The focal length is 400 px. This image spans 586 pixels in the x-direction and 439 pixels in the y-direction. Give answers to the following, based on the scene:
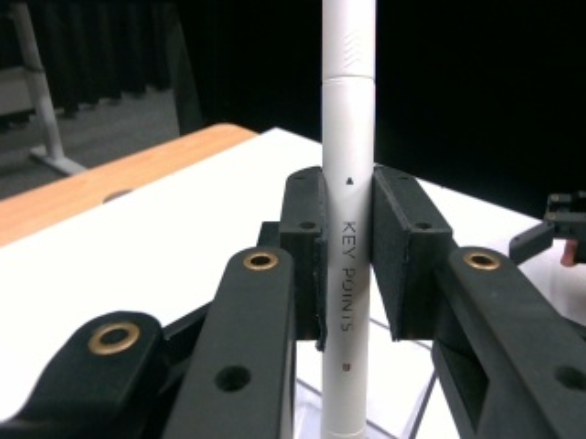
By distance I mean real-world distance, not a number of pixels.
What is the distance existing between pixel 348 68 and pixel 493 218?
1.316 feet

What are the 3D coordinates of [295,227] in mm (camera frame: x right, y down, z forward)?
(1, 2, 84)

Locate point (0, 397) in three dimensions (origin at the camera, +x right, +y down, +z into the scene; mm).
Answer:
(-160, 98, 228)

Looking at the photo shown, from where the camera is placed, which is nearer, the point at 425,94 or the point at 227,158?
the point at 227,158

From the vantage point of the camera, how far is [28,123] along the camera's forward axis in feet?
7.107

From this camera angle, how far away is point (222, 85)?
1.198 metres

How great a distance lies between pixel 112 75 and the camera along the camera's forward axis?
7.884 feet

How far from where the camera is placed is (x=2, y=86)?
5.069 feet

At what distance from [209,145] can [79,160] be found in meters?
1.593

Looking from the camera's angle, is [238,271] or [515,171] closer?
[238,271]

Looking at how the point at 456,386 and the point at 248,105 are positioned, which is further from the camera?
the point at 248,105

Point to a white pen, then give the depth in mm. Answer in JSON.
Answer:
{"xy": [348, 183], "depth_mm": 107}

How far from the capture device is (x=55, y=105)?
220.2 centimetres

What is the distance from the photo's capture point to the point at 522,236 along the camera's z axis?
0.286m

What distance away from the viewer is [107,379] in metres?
0.054

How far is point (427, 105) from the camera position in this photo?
719 millimetres

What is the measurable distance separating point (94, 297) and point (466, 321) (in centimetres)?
28.8

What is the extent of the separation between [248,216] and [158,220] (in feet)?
0.274
